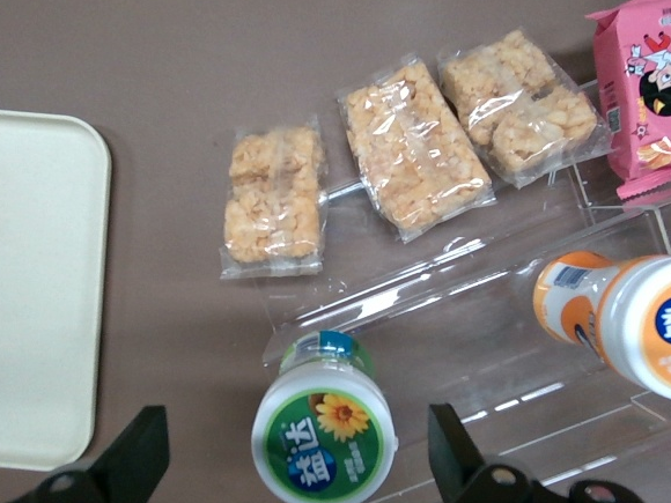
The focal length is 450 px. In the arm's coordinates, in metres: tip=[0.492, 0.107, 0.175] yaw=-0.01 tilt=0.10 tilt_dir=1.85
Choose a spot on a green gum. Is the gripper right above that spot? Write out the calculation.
Green gum: pixel (325, 435)
Spot straight below the gripper: (304, 399)
Offset right in the image ≈ 0.008 m
Offset up in the image ≈ -0.014 m
Image right, in the arm's axes = (cos(yaw), sin(yaw)) = (cos(-0.01), sin(-0.01)) = (1.000, -0.010)
Image up, in the arm's axes = (-sin(yaw), cos(yaw)) = (0.010, 1.000)
Move = offset right × image right + offset up × image up = 0.008 × (1.000, -0.010) + (-0.014) × (0.010, 1.000) = (0.008, -0.014) m
Goal = tip + move = (0.492, 0.107) + (0.008, -0.014) = (0.500, 0.093) m
Distance to move = √(0.008² + (-0.014)²) = 0.016 m
Lined up (within 0.02 m)? 0.016 < 0.02, so yes
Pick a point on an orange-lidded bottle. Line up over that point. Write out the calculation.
Orange-lidded bottle: pixel (626, 320)
Spot straight below the gripper: (304, 399)
Offset right in the image ≈ 0.121 m
Offset up in the image ≈ 0.026 m
Image right, in the arm's axes = (cos(yaw), sin(yaw)) = (cos(-0.01), sin(-0.01)) = (1.000, -0.010)
Image up, in the arm's axes = (-sin(yaw), cos(yaw)) = (0.010, 1.000)
Move = offset right × image right + offset up × image up = 0.121 × (1.000, -0.010) + 0.026 × (0.010, 1.000) = (0.121, 0.025) m
Goal = tip + move = (0.492, 0.107) + (0.121, 0.025) = (0.613, 0.132) m
Distance to move = √(0.121² + 0.025²) = 0.124 m
Lined up before moving (within 0.02 m)? 0.124 ≥ 0.02, so no
